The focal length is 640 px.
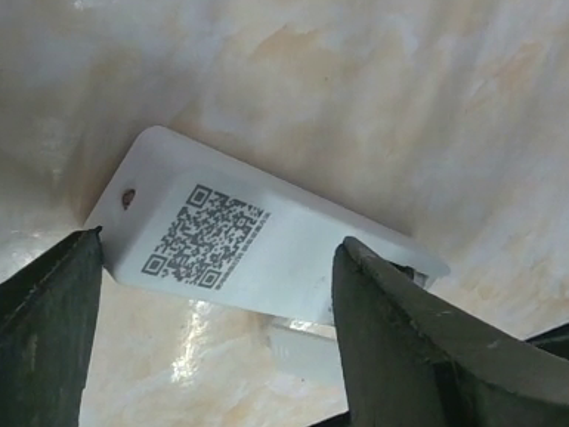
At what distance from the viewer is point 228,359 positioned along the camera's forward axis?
0.761 ft

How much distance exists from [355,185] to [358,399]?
0.11m

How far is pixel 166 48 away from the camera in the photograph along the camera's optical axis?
0.470ft

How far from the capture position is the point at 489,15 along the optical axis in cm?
21.4

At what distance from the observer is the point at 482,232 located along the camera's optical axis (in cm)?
30.3

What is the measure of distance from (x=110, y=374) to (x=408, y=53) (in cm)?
13.5

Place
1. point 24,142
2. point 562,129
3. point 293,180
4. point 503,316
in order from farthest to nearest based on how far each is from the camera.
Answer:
point 503,316, point 562,129, point 293,180, point 24,142

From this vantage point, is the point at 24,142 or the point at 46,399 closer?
the point at 46,399

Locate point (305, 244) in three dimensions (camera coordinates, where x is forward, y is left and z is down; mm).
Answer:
(182, -5, 8)

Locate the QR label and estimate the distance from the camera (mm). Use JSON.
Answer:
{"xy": [206, 237], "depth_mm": 156}

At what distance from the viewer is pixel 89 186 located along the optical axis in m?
0.15

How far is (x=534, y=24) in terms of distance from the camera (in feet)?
0.77

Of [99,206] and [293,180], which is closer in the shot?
[99,206]

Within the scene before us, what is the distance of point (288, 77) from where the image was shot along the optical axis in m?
0.17

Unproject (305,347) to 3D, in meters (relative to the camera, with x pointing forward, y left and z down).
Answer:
(0.247, -0.007, 0.050)

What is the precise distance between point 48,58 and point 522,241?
0.27m

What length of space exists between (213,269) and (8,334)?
8.1 centimetres

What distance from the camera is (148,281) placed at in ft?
0.50
